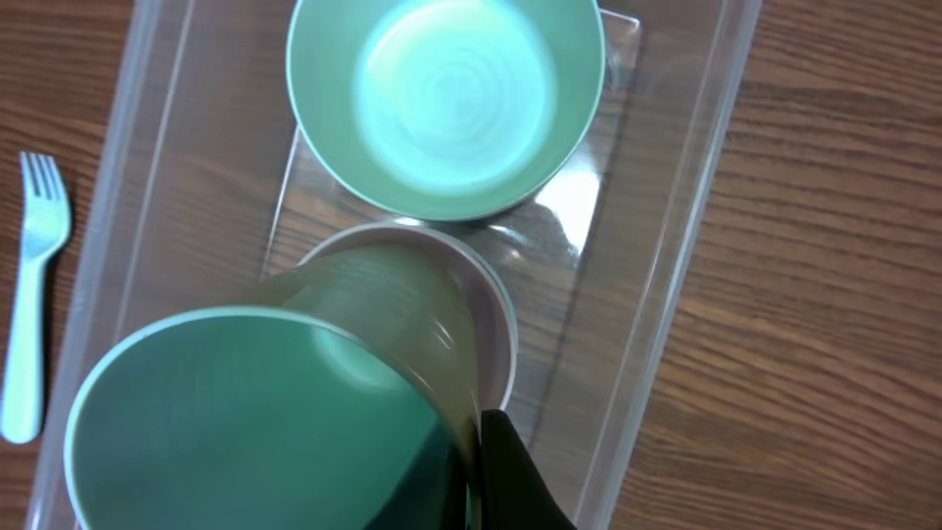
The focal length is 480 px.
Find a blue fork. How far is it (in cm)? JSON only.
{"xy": [31, 280], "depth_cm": 25.3}
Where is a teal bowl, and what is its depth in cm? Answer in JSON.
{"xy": [440, 89], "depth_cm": 22.1}
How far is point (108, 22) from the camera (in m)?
0.253
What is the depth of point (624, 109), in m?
0.236
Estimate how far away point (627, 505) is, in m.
0.245
